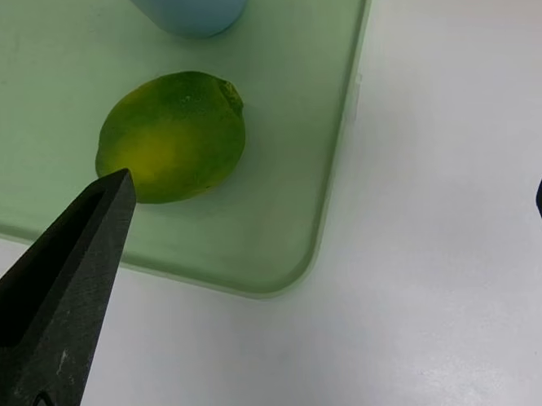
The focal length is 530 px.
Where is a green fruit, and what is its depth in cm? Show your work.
Location: (174, 126)
Edges: (98, 143), (244, 131)
Apparent size = sqrt((244 - 98)^2 + (143 - 131)^2) = 146 px
Physical size ≈ 7.6 cm
Distance from the camera = focal length * physical size / apparent size = 530 * 7.6 / 146 = 27.6 cm
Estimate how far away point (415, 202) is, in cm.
30.7
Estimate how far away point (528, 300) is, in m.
0.296
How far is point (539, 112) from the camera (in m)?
0.302
